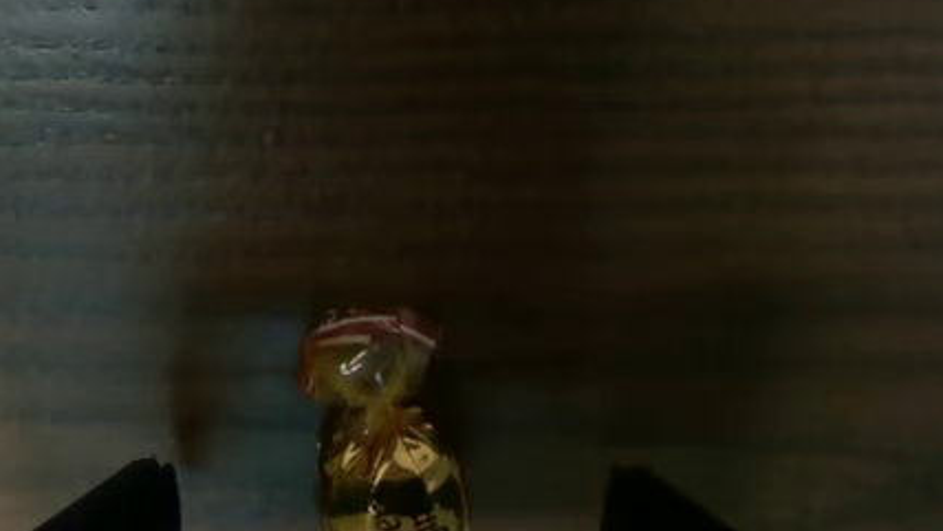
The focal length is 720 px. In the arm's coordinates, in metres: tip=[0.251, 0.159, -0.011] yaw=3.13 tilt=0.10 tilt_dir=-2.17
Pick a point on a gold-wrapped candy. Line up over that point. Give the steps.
Gold-wrapped candy: at (388, 483)
Going straight down, the gripper lands at: (401, 468)
Offset right in the image: about -0.002 m
Offset up in the image: about 0.003 m
Image right, in the arm's axes = (cos(yaw), sin(yaw)) = (cos(3.13), sin(3.13)) = (-1.000, 0.012)
Image up, in the arm's axes = (-sin(yaw), cos(yaw)) = (-0.012, -1.000)
Move = offset right * image right + offset up * image up = -0.002 * (-1.000, 0.012) + 0.003 * (-0.012, -1.000) = (0.002, -0.003) m
Target = tip + move = (0.251, 0.159) + (0.002, -0.003) = (0.253, 0.156) m
Distance to move = sqrt(0.002^2 + (-0.003)^2) = 0.004 m
Lined up before moving (within 0.02 m)? 0.004 < 0.02, so yes
